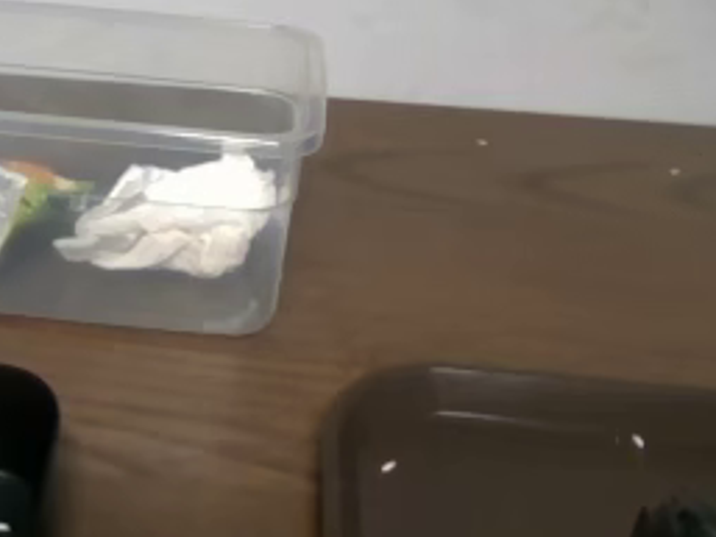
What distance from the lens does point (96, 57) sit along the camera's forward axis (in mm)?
436

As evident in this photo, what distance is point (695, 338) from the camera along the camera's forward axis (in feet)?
1.455

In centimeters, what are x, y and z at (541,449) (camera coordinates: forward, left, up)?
(36.0, -6.7, -6.8)

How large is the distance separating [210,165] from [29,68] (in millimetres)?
163

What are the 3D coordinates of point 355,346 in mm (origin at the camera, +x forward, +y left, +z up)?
(400, 3, -34)

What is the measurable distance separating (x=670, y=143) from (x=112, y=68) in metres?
0.379

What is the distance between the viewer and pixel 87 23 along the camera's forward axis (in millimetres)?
430

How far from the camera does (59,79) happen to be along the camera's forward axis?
0.441 m

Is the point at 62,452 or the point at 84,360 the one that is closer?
the point at 62,452

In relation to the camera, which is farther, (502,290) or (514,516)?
(502,290)

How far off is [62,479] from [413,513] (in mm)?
123

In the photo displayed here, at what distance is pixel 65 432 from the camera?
12.92 inches

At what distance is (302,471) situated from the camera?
33.3 cm

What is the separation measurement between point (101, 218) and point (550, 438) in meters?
0.194

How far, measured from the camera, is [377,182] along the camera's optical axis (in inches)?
20.92

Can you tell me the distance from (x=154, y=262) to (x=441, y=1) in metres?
0.314

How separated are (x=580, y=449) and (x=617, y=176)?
0.256 meters

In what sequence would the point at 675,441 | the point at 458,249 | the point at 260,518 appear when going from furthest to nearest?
the point at 458,249
the point at 675,441
the point at 260,518

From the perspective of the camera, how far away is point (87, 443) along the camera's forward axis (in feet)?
1.070

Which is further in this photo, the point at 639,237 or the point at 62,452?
the point at 639,237

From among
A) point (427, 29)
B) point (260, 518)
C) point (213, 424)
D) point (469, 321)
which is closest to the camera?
point (260, 518)

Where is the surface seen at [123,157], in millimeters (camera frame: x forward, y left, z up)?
(332, 89, 42)

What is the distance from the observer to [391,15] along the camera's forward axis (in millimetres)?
593
